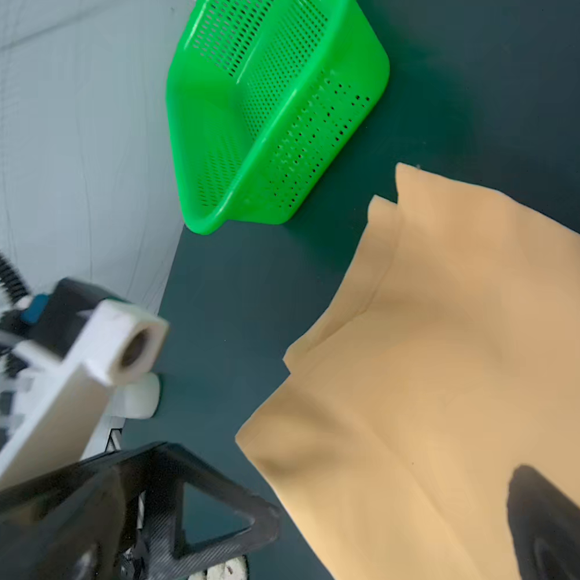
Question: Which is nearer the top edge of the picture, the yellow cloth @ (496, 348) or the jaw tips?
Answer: the yellow cloth @ (496, 348)

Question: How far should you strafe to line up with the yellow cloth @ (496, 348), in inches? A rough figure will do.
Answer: 4 inches to the right

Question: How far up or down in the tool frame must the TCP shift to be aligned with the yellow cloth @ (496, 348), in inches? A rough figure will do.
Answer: 2 inches down

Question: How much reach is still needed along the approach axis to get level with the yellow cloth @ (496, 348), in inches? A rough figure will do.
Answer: 5 inches

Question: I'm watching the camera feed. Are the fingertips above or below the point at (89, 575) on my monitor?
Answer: above

